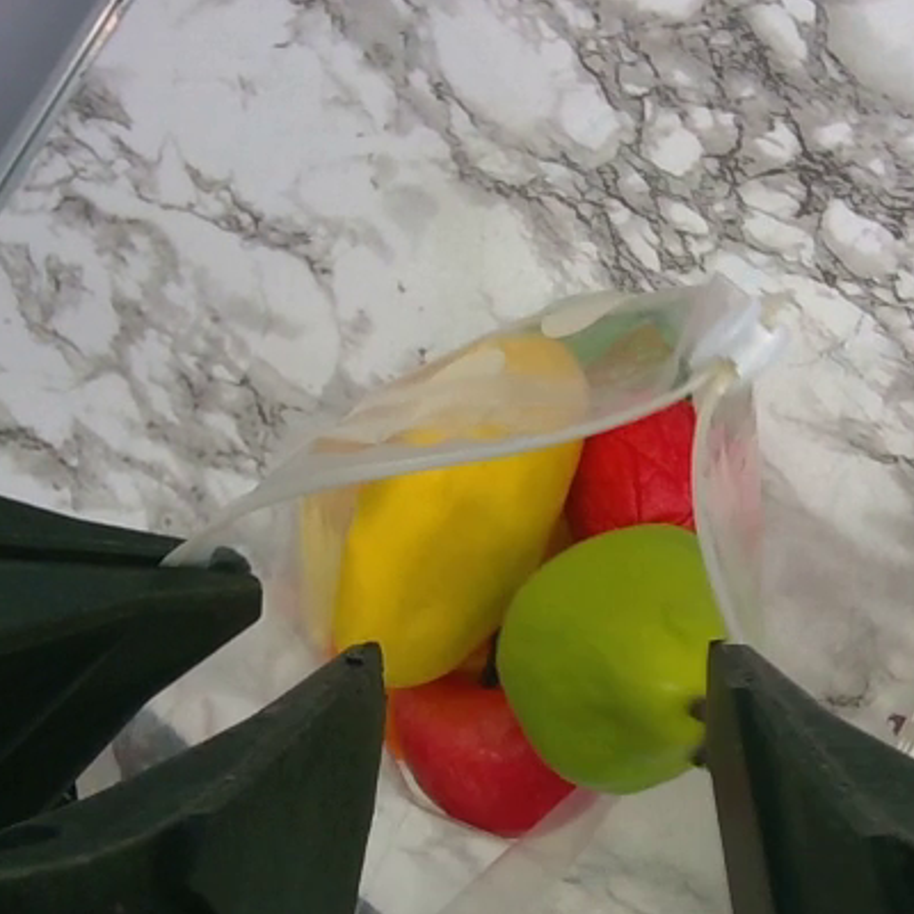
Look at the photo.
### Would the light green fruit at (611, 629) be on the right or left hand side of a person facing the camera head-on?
left

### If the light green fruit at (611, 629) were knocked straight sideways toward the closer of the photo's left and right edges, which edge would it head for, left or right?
right

